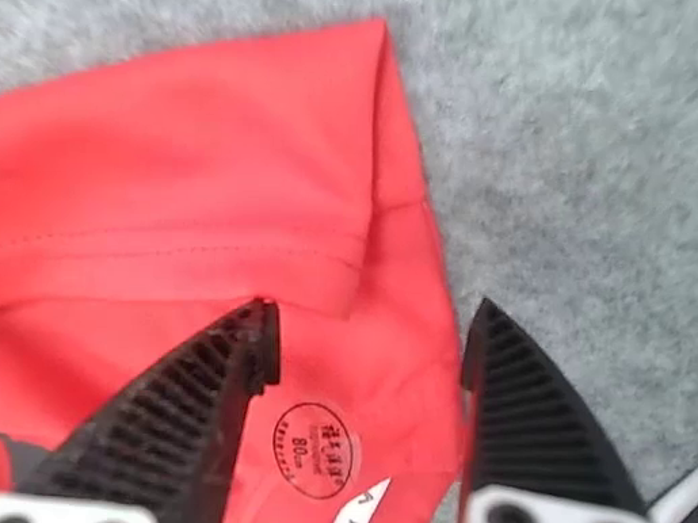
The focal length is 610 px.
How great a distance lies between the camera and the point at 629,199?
0.482 ft

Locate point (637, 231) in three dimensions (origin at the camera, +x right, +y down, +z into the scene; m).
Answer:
(0.068, -0.007, 0.150)

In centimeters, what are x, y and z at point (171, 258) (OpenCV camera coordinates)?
(-4.0, -0.1, 13.6)

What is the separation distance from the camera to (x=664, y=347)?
166mm

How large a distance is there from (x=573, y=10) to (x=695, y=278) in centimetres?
7.4

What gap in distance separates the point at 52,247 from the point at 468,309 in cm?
10.1

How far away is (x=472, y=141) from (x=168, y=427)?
0.09 metres

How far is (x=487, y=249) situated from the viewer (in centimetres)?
15.2

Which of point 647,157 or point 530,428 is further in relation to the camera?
point 647,157

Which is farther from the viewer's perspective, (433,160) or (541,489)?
(433,160)

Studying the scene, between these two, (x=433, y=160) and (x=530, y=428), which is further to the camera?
(x=433, y=160)

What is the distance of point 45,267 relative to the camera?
13.7 centimetres

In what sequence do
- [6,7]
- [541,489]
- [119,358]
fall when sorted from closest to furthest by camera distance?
[541,489] → [6,7] → [119,358]

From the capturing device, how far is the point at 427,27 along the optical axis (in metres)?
0.13

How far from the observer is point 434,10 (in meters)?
0.13

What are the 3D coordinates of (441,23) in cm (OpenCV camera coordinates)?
(1.9, -5.0, 12.8)

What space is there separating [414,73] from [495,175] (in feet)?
0.10

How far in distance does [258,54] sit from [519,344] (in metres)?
0.08

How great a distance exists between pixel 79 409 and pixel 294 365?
0.05 meters

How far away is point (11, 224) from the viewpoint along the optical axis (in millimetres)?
135

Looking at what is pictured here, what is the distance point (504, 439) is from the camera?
0.09m

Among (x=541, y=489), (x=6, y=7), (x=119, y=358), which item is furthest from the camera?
(x=119, y=358)

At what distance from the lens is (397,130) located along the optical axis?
13.5cm
